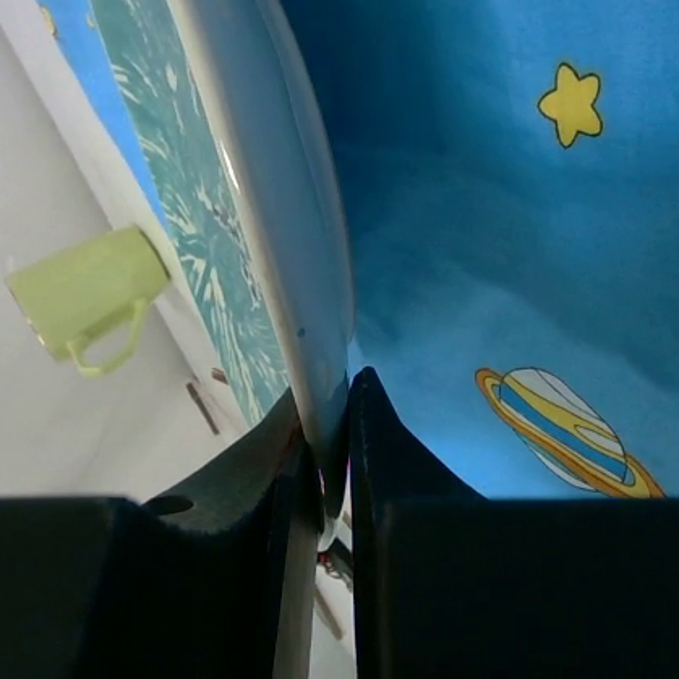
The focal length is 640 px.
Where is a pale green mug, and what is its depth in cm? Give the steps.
Position in the image: (94, 289)
Edges: (71, 247), (127, 359)
Size in pixels = √((127 − 71)² + (359 − 247)²) = 125 px
Real size ≈ 10.1 cm
Depth = focal length × real size ÷ size in pixels = 640 × 10.1 ÷ 125 = 51.7 cm
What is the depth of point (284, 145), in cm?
10.1
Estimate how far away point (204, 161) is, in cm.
22.7
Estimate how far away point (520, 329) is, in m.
0.150
